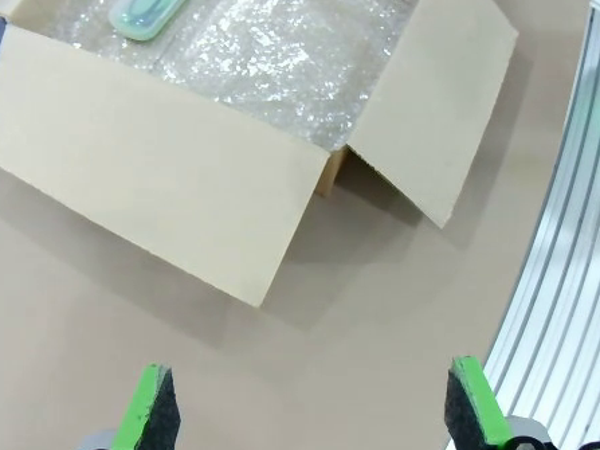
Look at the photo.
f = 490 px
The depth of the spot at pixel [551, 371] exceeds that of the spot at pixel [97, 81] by 6.7 inches.
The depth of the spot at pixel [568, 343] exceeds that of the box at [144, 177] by 7.1 inches.
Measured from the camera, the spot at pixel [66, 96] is 14.9 inches away.
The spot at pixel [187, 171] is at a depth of 14.4 inches.
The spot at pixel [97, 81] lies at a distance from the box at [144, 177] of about 3.7 inches.
